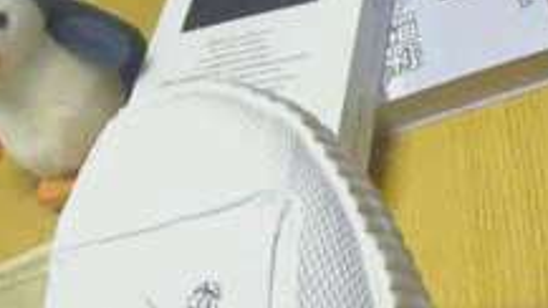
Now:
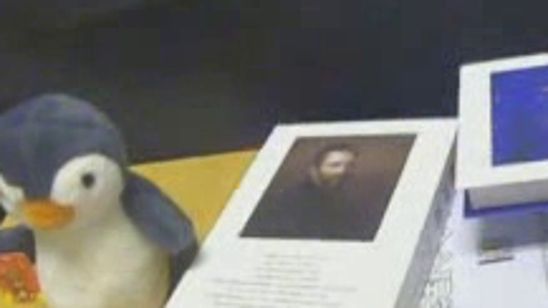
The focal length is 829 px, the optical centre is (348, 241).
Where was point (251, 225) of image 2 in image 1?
[191, 18]
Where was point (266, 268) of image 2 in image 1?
[214, 57]
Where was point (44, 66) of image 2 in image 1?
out of view
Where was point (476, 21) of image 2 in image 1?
out of view
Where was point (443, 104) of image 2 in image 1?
out of view
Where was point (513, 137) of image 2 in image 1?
out of view
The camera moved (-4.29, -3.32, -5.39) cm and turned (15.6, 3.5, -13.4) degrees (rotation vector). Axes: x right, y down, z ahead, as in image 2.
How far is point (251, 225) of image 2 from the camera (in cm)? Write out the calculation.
Match in image 1: (191, 18)
Lens distortion: too large to triangulate
Estimated depth ~ 63.2 cm
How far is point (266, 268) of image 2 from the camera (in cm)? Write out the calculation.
Match in image 1: (214, 57)
Lens distortion: too large to triangulate
Estimated depth ~ 58.2 cm
